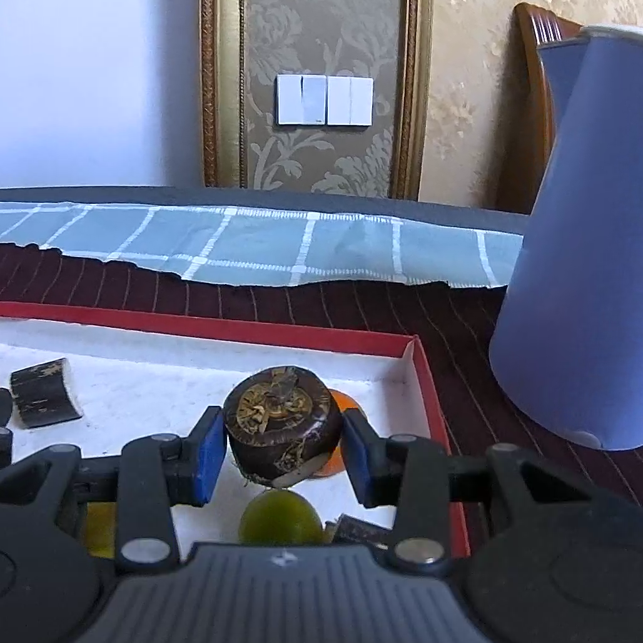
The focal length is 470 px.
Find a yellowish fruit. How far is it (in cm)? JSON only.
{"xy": [101, 526], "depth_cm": 15.3}
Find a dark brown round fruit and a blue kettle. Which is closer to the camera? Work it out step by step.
Dark brown round fruit: pixel (282, 429), depth ≈ 12.8 cm
Blue kettle: pixel (635, 244), depth ≈ 18.1 cm
Depths: 12.8 < 18.1
Closer: dark brown round fruit
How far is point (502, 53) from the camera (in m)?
0.798
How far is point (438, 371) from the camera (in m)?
0.287
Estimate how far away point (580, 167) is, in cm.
20.0
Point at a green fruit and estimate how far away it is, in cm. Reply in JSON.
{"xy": [279, 516], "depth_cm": 16.4}
